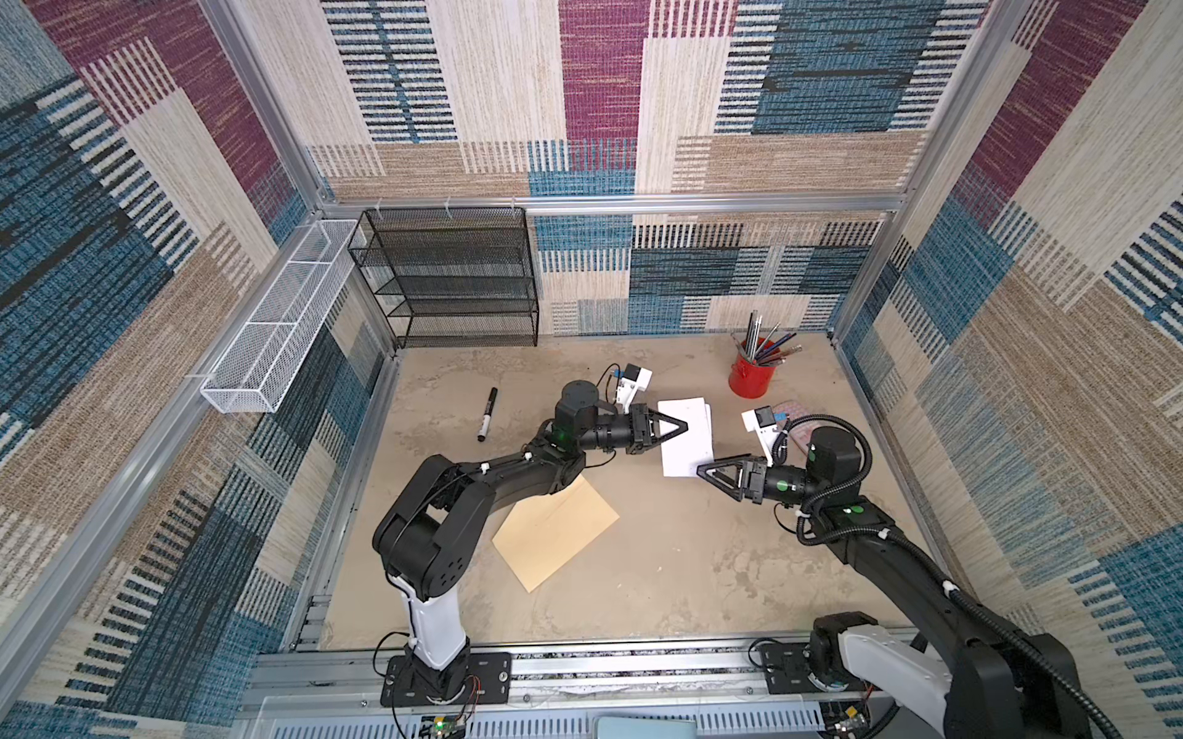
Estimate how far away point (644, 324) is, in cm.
124.8
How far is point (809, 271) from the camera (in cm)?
112.2
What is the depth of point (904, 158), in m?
0.911
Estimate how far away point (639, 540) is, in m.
0.896
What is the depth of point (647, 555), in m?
0.877
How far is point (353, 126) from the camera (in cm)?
83.8
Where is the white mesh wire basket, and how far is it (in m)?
(257, 369), 0.716 m
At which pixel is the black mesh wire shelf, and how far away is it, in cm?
(438, 272), 110.9 cm
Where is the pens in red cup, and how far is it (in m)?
(763, 348), 1.069 m
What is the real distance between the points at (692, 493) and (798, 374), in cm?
43.1
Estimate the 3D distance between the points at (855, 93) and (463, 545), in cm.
95.6
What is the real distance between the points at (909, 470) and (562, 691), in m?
0.829
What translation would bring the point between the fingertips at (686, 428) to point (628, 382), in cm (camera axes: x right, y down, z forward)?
-9.7, -7.7, 0.6
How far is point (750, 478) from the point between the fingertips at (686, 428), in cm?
14.0
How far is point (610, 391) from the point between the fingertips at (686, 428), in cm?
14.4
